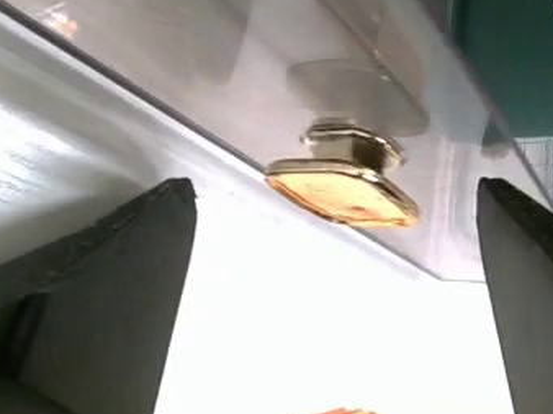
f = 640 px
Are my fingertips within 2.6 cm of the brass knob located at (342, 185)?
yep
